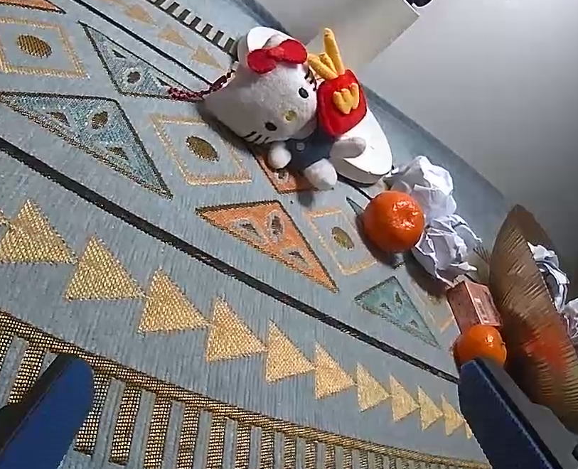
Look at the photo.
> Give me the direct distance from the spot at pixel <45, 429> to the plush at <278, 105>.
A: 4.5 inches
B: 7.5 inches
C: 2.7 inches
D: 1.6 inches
B
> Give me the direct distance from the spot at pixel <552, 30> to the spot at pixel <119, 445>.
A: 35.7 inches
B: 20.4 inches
B
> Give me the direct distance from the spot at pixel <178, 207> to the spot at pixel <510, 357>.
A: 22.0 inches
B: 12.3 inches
B
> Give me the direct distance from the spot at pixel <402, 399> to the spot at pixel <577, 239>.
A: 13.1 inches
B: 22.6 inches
B
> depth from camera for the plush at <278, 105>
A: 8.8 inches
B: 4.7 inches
A
